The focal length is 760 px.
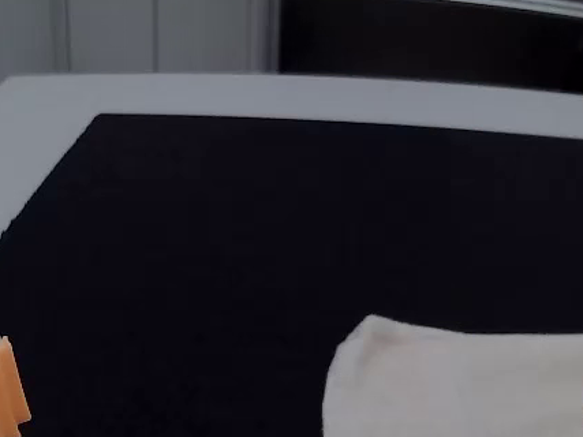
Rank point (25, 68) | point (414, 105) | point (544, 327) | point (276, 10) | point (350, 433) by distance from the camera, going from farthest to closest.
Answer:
point (25, 68), point (276, 10), point (414, 105), point (544, 327), point (350, 433)

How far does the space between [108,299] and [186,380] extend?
107 mm

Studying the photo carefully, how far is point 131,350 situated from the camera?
45.6cm

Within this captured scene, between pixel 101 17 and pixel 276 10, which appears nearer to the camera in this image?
pixel 276 10

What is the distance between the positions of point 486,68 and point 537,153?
87.8 cm

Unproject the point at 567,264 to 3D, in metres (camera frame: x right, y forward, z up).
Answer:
(0.224, 0.576, -0.036)

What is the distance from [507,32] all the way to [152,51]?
7.652ft

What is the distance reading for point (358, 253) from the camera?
58.2 cm

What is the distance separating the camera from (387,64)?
5.410 feet

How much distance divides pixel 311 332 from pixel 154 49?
3274 millimetres

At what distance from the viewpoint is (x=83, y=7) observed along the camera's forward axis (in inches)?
137.32

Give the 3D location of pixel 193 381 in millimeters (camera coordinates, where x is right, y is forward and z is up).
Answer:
(-58, 433, -96)

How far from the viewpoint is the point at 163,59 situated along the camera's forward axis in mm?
3575

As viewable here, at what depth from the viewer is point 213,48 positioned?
3.527 meters

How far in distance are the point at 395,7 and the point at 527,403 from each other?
1.303 metres

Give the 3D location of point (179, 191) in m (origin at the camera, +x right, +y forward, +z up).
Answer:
(-0.101, 0.677, 0.024)

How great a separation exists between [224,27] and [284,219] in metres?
3.001

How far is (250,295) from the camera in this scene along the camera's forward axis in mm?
521

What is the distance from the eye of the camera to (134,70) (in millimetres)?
3613

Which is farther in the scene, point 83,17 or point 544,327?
point 83,17

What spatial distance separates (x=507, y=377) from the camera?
44.1cm

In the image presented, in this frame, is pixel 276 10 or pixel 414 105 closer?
pixel 414 105

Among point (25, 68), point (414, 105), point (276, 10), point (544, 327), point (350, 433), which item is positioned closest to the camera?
point (350, 433)
